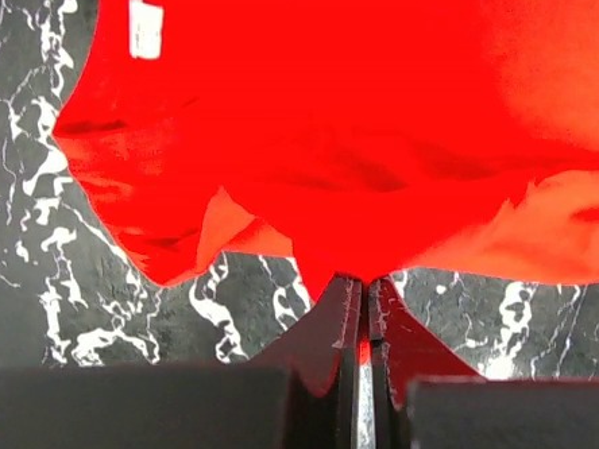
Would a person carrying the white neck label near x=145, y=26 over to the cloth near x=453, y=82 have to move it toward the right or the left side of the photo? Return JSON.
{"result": "right"}

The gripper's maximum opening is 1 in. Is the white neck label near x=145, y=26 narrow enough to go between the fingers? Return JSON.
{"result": true}

